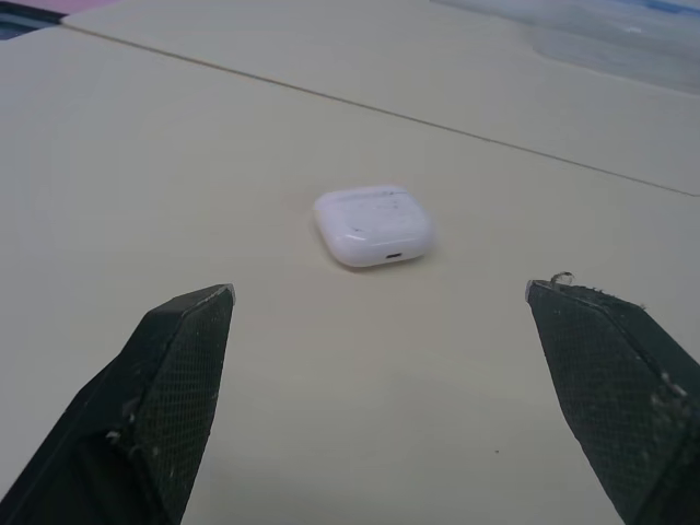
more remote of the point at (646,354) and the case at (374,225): The case at (374,225)
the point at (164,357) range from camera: 6.5 cm
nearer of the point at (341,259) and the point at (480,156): The point at (341,259)
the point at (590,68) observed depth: 44.4 cm
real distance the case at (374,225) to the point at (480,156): 13.7 cm
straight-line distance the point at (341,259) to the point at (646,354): 12.9 cm
